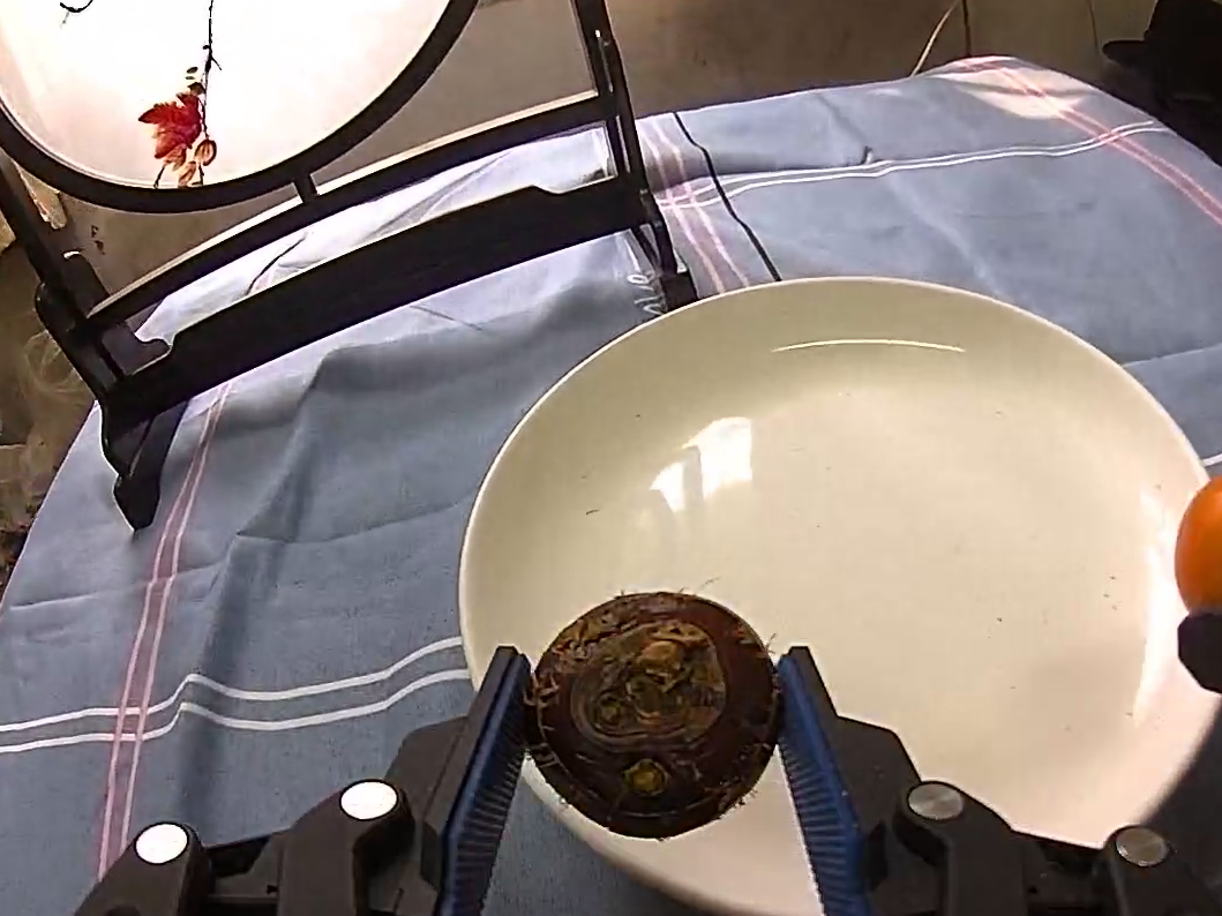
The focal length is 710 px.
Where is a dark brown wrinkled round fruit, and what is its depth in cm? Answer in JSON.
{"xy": [657, 693], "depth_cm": 10.4}
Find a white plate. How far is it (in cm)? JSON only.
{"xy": [913, 480], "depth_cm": 25.0}
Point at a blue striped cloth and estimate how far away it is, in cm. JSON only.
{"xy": [214, 668], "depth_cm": 24.0}
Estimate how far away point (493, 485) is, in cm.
24.5
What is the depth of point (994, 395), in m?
0.263
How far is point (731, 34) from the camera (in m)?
0.896
